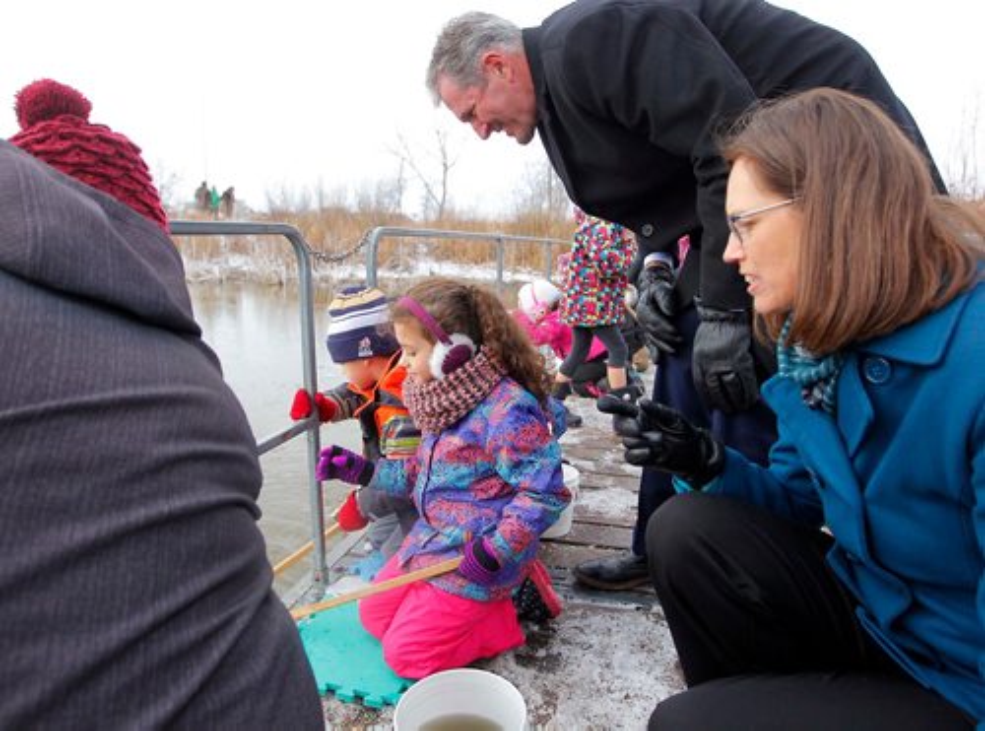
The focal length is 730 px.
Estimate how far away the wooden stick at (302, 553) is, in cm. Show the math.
Edge pixels: (273, 572), (338, 527)
Real size: about 33.8 cm
Apparent size = sqrt((338 - 273)^2 + (572 - 527)^2) = 79 px
Distance from the camera = focal length * real size / apparent size = 730 * 33.8 / 79 = 312.3 cm
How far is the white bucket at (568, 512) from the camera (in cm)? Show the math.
Edge pixels: (574, 465), (553, 539)
Real size: about 25.9 cm
Apparent size = sqrt((574 - 553)^2 + (539 - 465)^2) = 77 px
Distance from the camera = focal length * real size / apparent size = 730 * 25.9 / 77 = 245.5 cm
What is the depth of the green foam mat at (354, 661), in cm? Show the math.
Edge pixels: (316, 613), (381, 708)
Real size: about 28.3 cm
Apparent size = sqrt((381 - 316)^2 + (708 - 613)^2) = 115 px
Distance from the camera = focal length * real size / apparent size = 730 * 28.3 / 115 = 179.6 cm
